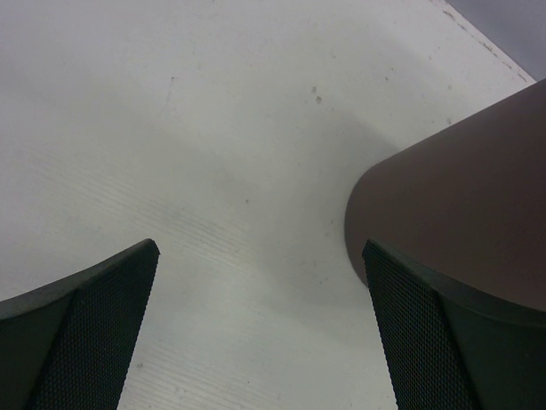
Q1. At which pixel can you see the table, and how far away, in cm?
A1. (208,125), 29.8 cm

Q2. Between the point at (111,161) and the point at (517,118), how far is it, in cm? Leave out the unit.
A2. 26.9

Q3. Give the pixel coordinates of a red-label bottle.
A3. No red-label bottle visible

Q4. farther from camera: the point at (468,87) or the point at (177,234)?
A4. point at (468,87)

